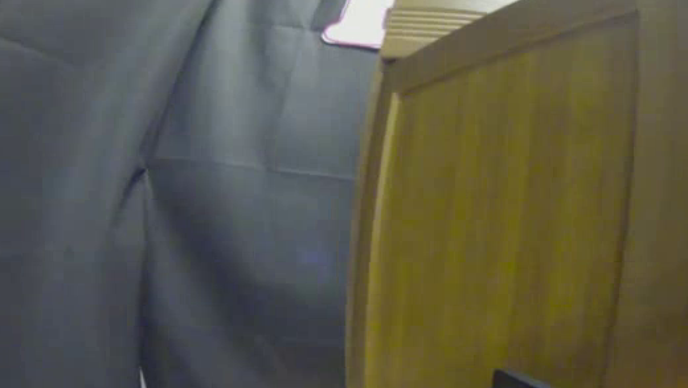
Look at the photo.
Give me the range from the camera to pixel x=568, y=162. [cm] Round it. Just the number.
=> 14
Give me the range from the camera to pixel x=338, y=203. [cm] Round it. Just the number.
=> 92
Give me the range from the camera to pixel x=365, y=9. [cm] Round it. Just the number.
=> 102
